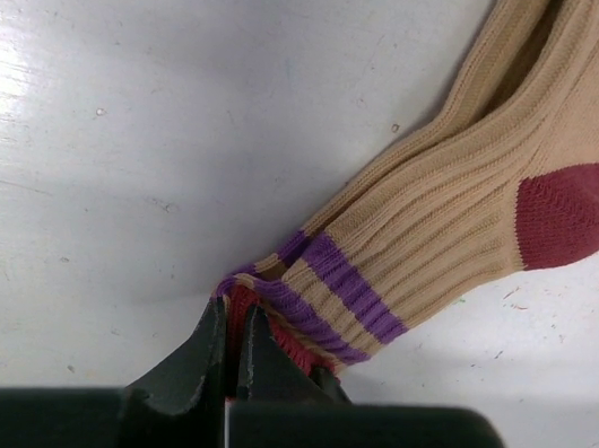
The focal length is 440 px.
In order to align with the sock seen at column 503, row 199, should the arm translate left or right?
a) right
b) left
a)
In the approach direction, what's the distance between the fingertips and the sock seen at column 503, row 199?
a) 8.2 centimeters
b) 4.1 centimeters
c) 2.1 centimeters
b)
